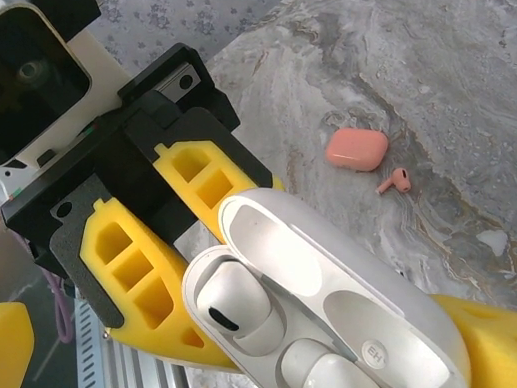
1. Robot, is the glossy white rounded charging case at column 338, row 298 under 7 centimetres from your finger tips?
yes
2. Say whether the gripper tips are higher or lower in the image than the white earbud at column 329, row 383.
higher
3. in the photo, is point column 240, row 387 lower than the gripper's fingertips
yes
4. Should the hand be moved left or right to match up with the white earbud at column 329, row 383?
right
